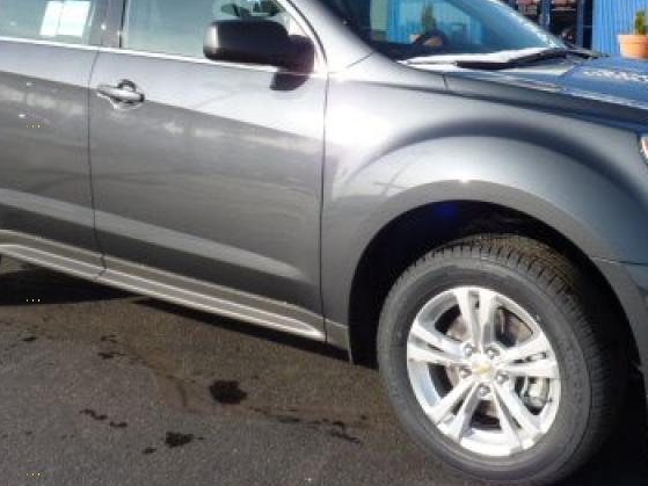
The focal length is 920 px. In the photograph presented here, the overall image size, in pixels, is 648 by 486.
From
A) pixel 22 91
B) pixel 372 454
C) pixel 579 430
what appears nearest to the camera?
pixel 579 430

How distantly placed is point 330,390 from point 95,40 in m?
1.74

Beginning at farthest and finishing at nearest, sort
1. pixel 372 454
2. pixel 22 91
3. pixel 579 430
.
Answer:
pixel 22 91 > pixel 372 454 > pixel 579 430

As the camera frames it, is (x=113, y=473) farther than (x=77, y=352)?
No

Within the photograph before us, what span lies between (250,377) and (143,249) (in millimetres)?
682

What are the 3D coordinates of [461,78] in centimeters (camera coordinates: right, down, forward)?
(45, -54, 298)

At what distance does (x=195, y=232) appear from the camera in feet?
11.5

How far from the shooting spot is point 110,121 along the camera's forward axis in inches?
146

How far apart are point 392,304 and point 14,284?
278cm

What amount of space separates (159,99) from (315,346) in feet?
4.39

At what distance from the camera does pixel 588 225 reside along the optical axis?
2.61 m

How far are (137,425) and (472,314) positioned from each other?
134 centimetres

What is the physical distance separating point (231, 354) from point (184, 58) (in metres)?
1.32

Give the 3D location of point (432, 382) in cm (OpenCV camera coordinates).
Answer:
(36, 46, 309)

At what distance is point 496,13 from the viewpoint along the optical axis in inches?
160

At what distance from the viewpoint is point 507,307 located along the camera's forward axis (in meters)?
2.85

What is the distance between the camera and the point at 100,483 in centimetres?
307

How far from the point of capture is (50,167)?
395 cm

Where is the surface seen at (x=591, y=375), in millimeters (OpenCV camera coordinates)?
(782, 385, 2680)

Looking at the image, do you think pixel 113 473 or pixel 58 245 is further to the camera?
pixel 58 245

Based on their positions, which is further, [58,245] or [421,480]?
[58,245]

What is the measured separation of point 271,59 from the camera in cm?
315

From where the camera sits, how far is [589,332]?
267 cm
